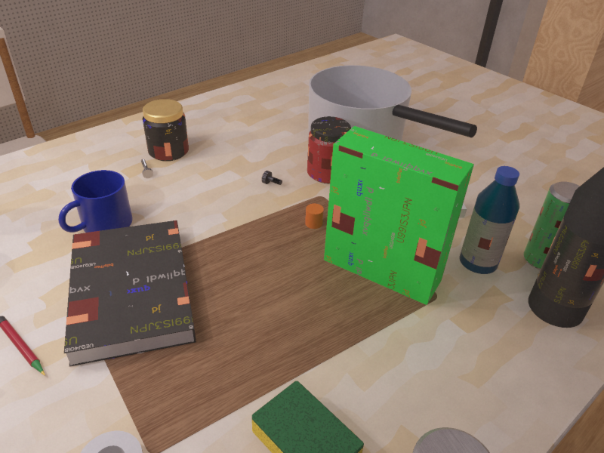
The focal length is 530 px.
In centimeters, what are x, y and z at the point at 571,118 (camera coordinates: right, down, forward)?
(61.7, -24.7, 122.0)

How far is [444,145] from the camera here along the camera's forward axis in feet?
3.625

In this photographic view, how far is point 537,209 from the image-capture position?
94.2cm

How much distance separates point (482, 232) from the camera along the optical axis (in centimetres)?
76.6

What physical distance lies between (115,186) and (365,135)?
42.6 cm

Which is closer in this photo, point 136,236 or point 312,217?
point 136,236

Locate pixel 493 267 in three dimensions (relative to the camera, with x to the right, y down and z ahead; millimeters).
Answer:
(288, 62, 805)

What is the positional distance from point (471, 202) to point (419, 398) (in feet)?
1.412

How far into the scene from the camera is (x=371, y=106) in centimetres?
116.6

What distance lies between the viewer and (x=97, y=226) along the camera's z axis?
83.0 cm

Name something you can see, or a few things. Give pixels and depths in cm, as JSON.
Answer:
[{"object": "box", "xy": [393, 211], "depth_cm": 69.6}, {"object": "marker", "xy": [20, 344], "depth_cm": 66.5}, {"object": "mug", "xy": [100, 208], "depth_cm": 80.9}, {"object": "bottle", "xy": [491, 223], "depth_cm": 75.0}]

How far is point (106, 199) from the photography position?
806 millimetres

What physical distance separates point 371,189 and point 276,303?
0.207 metres

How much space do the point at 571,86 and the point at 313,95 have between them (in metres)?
0.720

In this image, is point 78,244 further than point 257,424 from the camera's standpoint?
Yes

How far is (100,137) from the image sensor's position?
1080 millimetres

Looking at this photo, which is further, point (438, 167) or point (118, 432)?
point (438, 167)

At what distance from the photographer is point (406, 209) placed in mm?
683
